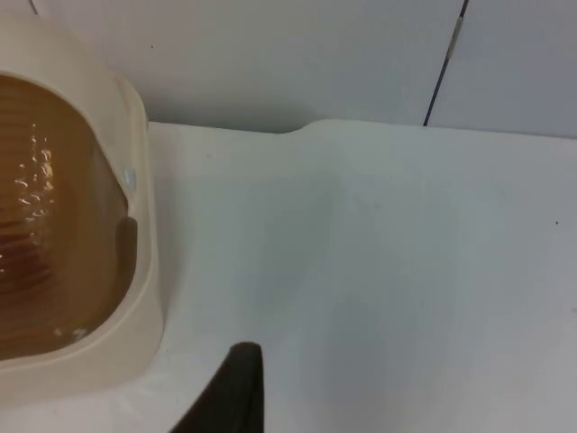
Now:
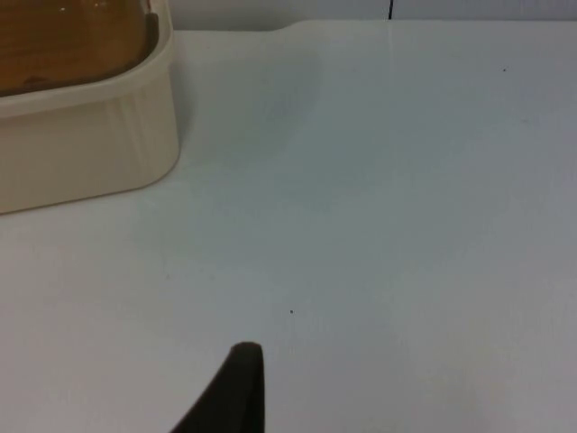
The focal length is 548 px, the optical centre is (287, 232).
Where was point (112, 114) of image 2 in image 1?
[75, 364]
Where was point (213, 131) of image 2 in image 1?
[206, 293]
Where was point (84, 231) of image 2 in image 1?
out of view
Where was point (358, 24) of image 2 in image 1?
[386, 129]
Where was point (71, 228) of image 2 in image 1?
out of view
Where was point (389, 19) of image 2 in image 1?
[424, 126]
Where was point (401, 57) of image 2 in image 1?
[434, 188]
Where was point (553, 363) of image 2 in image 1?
out of view
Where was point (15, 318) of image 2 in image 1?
out of view
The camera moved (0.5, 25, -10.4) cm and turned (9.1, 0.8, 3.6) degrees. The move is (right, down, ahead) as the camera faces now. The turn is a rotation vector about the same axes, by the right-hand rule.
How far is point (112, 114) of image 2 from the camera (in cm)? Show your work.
In image 1: (75, 364)
Lens distortion: small
Corrected for the turn = (75, 364) rotated by (-9.1, -0.8, -3.6) degrees = (66, 476)
Parallax in y = 476 − 114 = 362 px
Pixels from centre = 476 − 232 = 244 px
Depth = (focal length × move down − pixels from centre × move ahead) / parallax = (548 × 25 − 244 × (-10.4)) / 362 = (13700 − (-2537.6)) / 362 = 16237.6 / 362 = 44.9 cm
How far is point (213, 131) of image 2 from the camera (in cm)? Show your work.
In image 1: (206, 293)
Lens distortion: small
Corrected for the turn = (206, 293) rotated by (-9.1, -0.8, -3.6) degrees = (202, 389)
Parallax in y = 389 − 131 = 258 px
Pixels from centre = 389 − 232 = 157 px
Depth = (focal length × move down − pixels from centre × move ahead) / parallax = (548 × 25 − 157 × (-10.4)) / 258 = (13700 − (-1632.8)) / 258 = 15332.8 / 258 = 59.4 cm
